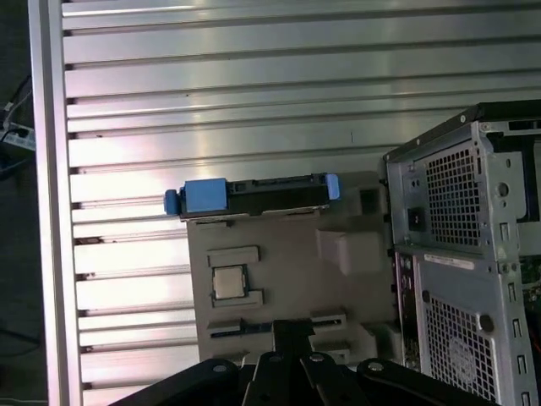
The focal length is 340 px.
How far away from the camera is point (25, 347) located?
116.4 centimetres

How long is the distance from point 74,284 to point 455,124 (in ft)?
1.32

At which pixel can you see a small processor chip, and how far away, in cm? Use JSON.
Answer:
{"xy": [226, 283], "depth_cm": 35.8}

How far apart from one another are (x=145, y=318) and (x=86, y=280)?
3.12 inches

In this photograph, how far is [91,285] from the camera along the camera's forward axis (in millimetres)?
372

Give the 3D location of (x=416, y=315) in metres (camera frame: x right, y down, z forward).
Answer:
(0.145, 0.107, 0.327)

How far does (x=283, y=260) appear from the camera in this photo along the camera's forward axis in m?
0.37

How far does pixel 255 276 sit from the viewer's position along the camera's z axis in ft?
1.21

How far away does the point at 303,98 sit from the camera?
1.269 feet

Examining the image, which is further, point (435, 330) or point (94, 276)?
point (94, 276)

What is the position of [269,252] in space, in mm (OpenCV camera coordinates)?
(1, 50, 369)

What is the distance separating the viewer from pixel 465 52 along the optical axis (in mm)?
394

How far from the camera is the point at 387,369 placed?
0.358 feet

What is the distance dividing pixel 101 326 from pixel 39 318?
104.5 cm

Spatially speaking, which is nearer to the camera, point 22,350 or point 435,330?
point 435,330

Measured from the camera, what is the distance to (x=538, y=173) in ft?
0.74

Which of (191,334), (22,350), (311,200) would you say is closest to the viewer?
(311,200)

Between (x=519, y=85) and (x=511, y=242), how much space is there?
0.946 feet
